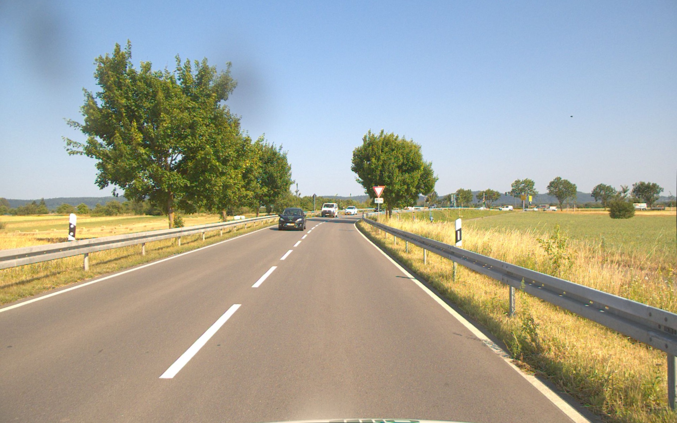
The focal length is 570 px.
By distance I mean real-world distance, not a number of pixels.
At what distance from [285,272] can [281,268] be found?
999mm

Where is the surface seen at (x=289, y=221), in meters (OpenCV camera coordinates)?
(-3.71, 0.85, 38.64)

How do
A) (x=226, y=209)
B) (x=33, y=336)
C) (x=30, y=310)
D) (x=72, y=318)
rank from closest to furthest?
(x=33, y=336) → (x=72, y=318) → (x=30, y=310) → (x=226, y=209)

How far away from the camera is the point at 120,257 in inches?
639

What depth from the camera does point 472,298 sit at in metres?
9.19

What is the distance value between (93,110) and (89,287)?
2076 centimetres

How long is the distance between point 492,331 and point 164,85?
2610 centimetres

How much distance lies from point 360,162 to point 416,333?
52832 mm

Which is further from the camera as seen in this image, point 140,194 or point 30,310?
point 140,194

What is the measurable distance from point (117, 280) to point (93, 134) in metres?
20.6

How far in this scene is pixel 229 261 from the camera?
52.8ft

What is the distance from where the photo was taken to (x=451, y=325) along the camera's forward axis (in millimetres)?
7621

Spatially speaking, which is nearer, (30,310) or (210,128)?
(30,310)

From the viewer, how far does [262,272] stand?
43.6 feet

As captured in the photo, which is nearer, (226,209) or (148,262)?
(148,262)

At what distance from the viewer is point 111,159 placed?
29.6m

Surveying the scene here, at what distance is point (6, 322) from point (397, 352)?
524 cm

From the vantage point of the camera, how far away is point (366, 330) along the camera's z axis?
7.19 m

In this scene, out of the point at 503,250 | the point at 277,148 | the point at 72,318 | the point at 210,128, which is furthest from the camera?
the point at 277,148

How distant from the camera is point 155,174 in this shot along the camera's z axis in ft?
97.2

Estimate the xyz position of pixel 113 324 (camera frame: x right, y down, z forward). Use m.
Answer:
(-3.00, 1.44, 7.40)

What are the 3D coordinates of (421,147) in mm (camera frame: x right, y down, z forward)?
(7940, -5876, 58340)

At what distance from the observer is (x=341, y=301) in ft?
30.7
